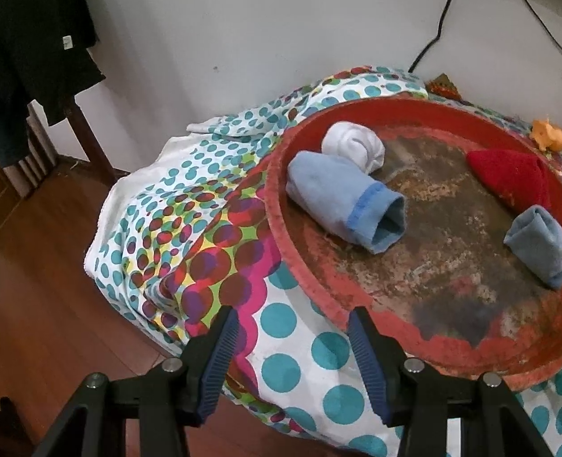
The range from the camera to pixel [58, 257] is 1.073 m.
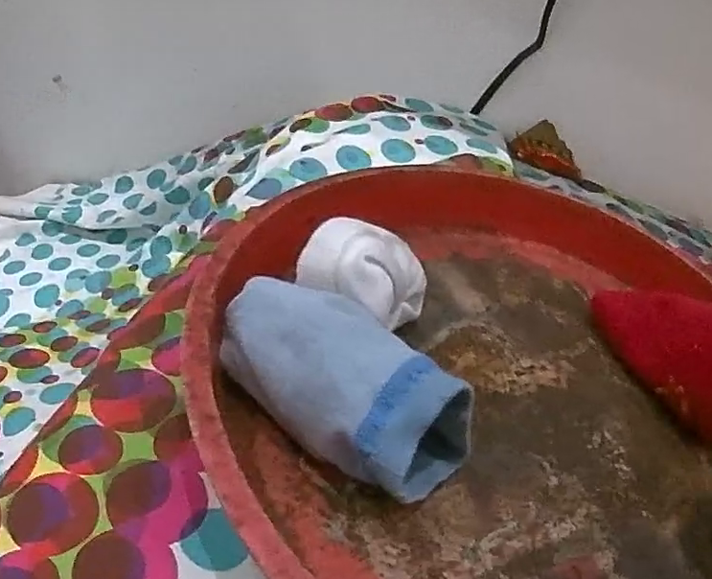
The range from the camera to pixel [664, 212] is 0.484 m.
